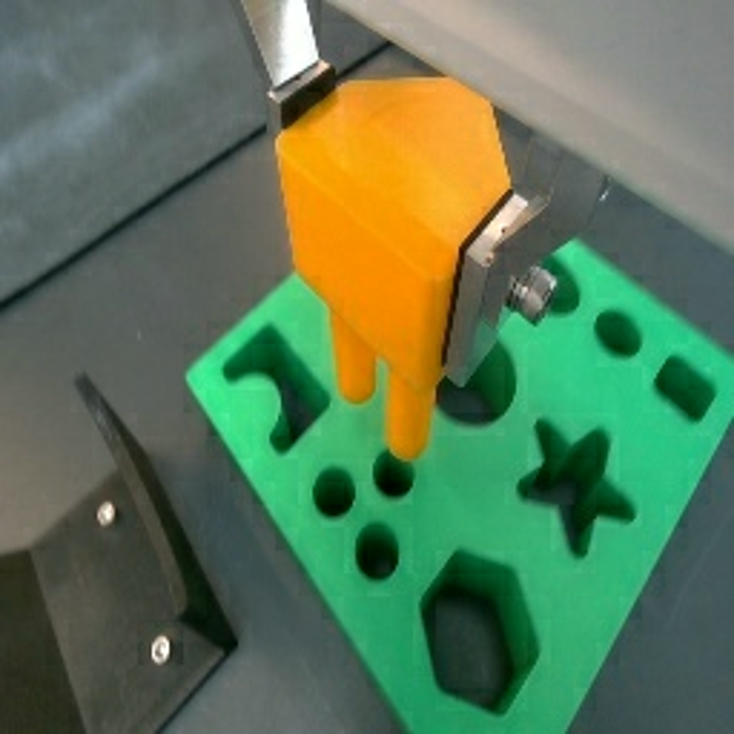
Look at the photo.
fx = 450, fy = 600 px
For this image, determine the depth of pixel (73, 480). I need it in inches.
11.8
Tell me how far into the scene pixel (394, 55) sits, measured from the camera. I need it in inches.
19.4
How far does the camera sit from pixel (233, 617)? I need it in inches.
10.2
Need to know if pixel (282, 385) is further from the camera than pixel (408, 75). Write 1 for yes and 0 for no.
0
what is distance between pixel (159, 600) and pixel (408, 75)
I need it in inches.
17.0
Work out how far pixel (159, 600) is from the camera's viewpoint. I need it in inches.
10.2
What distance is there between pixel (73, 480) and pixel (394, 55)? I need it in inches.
17.2
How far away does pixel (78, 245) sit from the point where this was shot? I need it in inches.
15.2
